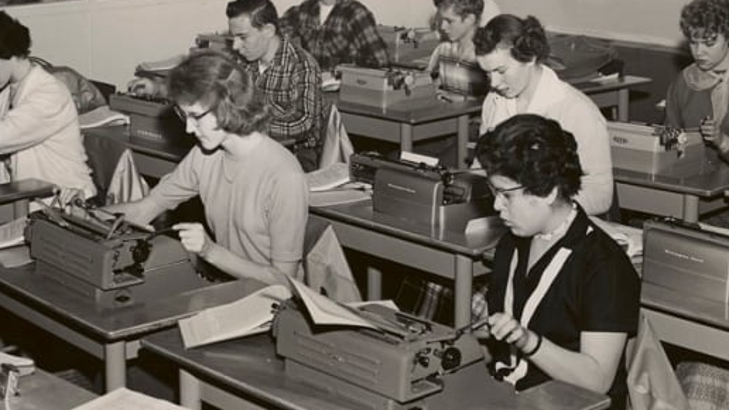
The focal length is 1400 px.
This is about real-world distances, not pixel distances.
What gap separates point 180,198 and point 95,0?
3640mm

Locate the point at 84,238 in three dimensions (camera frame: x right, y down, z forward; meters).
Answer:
(-0.73, 0.09, 3.62)

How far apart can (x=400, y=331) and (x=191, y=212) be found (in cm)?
292

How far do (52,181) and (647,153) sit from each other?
83.8 inches

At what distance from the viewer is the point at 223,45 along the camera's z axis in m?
7.40

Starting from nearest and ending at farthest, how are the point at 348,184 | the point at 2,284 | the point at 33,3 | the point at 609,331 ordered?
the point at 609,331 < the point at 2,284 < the point at 348,184 < the point at 33,3

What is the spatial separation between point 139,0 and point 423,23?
2.27 metres

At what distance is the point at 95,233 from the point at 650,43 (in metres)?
5.59

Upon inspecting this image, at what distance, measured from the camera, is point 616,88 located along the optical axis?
272 inches

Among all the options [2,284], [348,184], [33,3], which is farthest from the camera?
[33,3]

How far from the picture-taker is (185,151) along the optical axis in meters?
5.58

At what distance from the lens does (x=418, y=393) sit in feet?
9.30

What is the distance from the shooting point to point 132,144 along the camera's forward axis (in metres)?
5.65

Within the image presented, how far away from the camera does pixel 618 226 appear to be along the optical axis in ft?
13.4

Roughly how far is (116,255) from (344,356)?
3.01 ft

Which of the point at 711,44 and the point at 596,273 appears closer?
the point at 596,273

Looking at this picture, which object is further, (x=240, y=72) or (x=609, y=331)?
(x=240, y=72)

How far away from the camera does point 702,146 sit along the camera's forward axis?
5027 mm

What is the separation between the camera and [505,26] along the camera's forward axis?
4596 mm

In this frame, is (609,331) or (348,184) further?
(348,184)

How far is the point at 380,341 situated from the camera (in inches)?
112

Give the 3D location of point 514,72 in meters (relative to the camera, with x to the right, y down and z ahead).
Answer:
(0.50, -0.44, 4.64)

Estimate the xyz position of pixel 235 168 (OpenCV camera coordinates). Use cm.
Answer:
(-38, -10, 406)
